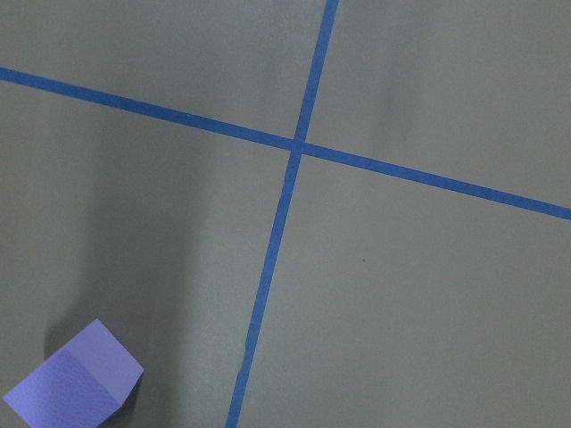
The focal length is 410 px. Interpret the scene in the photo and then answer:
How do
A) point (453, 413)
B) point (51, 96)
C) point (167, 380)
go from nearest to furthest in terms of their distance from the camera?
point (51, 96) → point (167, 380) → point (453, 413)

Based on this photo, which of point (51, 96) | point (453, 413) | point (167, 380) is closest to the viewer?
point (51, 96)

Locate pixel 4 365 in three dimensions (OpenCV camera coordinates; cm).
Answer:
(-24.2, 13.2, 35.3)

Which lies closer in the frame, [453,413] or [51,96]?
[51,96]

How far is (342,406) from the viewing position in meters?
0.381

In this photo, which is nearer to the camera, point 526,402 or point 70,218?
point 70,218

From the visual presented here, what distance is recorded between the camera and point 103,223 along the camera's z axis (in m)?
0.350

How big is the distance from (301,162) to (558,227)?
0.249 m

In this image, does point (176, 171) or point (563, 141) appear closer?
point (176, 171)

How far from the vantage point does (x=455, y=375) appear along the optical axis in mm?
387

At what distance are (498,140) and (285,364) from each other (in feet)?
0.917

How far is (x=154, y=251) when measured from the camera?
0.355 metres

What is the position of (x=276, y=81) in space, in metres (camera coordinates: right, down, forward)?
(-0.008, -0.112, 0.351)

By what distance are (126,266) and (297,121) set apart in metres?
0.193

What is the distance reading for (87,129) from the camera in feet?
1.124

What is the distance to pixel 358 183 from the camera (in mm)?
364

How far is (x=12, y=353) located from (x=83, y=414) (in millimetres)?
111

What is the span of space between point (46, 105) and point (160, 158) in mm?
100

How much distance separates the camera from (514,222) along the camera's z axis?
1.244ft

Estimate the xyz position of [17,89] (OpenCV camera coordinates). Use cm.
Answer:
(-22.0, -10.1, 33.5)

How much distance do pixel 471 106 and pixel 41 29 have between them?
1.213 feet

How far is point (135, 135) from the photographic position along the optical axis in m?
0.346

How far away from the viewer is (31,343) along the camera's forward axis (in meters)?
0.353
